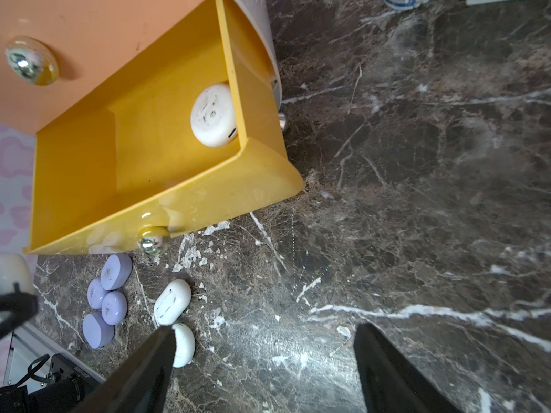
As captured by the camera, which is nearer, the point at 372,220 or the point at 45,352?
the point at 372,220

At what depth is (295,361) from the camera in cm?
25.5

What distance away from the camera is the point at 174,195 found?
0.122 meters

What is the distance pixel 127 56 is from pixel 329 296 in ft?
0.843

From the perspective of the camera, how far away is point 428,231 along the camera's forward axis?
8.75 inches

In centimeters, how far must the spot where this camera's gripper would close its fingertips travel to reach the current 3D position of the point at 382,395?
4.4

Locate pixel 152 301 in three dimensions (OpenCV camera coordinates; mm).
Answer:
(-195, 140, 353)

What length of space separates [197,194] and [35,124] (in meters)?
0.179

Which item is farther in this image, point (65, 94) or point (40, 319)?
point (40, 319)

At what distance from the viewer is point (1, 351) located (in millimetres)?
512

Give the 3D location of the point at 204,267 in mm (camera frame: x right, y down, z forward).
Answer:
(-101, 80, 320)

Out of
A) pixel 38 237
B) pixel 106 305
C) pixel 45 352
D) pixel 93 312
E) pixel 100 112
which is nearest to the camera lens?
pixel 38 237

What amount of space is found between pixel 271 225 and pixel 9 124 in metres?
0.257

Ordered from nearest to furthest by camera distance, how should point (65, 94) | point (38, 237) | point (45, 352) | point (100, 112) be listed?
point (65, 94)
point (38, 237)
point (100, 112)
point (45, 352)

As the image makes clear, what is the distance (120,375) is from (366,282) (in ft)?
0.723

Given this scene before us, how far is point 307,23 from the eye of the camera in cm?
30.0

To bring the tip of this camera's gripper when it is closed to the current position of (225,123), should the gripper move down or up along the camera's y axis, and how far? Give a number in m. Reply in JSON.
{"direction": "up", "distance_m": 0.112}

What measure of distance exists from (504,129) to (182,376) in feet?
1.448

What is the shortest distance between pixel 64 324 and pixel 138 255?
0.256 m

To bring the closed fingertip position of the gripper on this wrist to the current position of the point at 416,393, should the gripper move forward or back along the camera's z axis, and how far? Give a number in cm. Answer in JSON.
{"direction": "back", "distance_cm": 3.2}

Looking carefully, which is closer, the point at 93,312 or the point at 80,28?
the point at 80,28

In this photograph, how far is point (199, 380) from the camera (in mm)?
301

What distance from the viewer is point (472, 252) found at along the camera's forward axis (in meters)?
0.208

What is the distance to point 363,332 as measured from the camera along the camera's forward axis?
91 millimetres

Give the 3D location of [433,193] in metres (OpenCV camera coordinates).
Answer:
(0.146, -0.011, 0.224)

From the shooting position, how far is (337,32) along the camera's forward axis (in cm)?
28.1

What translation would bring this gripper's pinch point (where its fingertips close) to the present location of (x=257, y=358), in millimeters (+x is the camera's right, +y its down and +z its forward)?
(-17, 117, 178)
